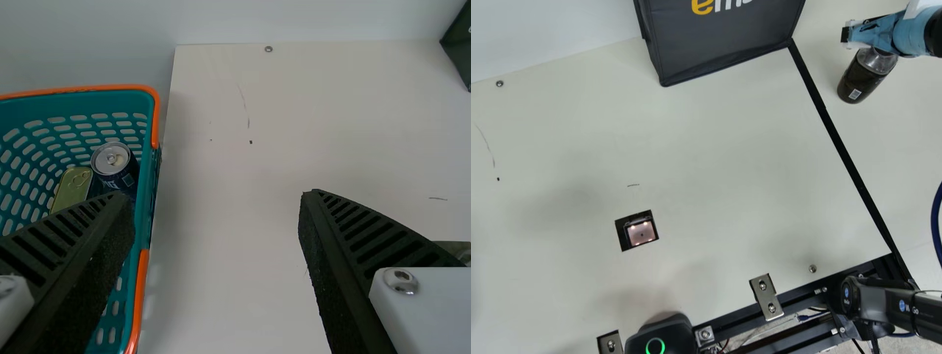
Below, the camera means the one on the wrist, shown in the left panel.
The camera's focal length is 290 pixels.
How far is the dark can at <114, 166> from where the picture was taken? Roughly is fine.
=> 15 inches or so.
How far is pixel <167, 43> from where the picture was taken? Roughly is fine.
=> 21 inches or so.
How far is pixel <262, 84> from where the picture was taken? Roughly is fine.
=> 19 inches or so.
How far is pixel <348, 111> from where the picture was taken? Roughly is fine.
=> 17 inches or so.
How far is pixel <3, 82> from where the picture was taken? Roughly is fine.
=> 22 inches or so.
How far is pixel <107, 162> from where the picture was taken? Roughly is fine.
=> 15 inches or so.
